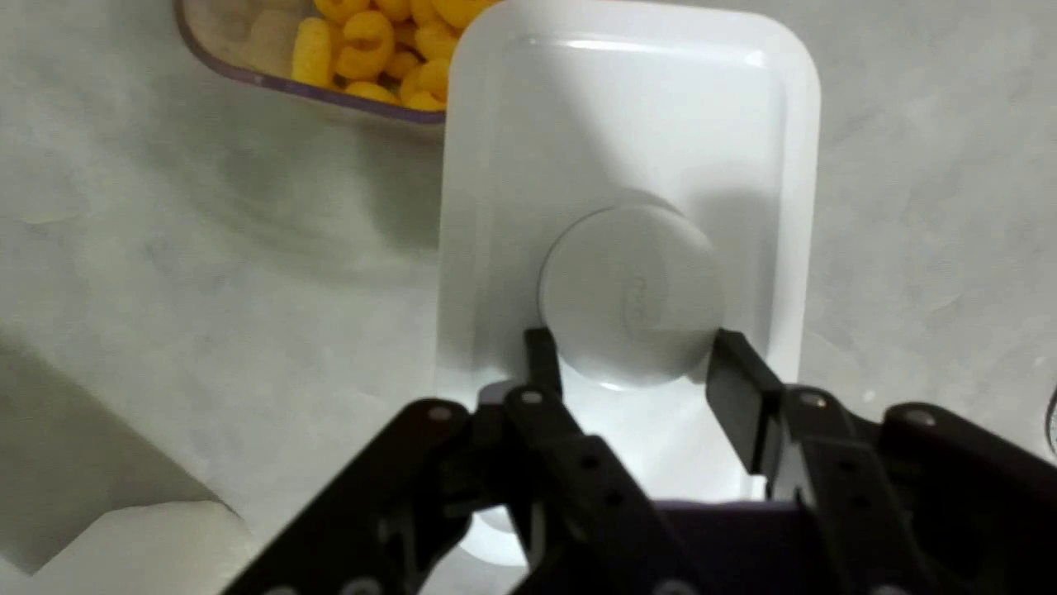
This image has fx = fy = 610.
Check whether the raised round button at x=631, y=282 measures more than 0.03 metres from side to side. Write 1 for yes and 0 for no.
1
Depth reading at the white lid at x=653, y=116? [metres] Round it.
0.18
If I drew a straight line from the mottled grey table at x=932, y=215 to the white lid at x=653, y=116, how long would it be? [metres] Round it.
0.30
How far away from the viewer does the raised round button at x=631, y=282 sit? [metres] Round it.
0.17
